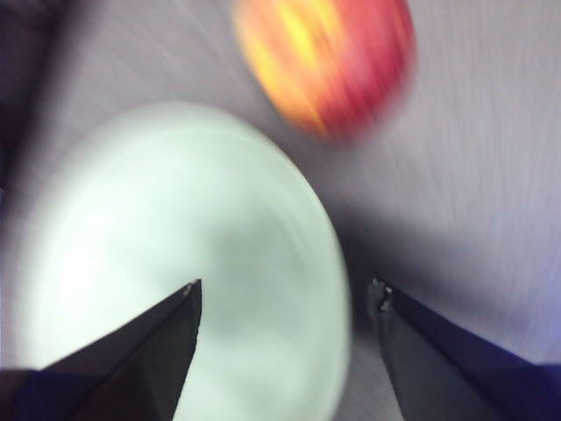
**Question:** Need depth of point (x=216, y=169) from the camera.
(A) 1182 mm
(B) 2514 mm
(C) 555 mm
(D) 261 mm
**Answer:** D

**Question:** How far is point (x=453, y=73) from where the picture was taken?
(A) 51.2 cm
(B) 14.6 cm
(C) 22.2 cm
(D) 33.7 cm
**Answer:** C

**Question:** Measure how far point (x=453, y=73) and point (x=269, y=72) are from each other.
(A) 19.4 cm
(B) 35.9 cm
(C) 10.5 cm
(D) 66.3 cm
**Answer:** C

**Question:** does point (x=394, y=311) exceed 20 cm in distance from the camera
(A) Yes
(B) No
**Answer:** B

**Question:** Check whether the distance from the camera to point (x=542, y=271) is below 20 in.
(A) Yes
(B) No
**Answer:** A

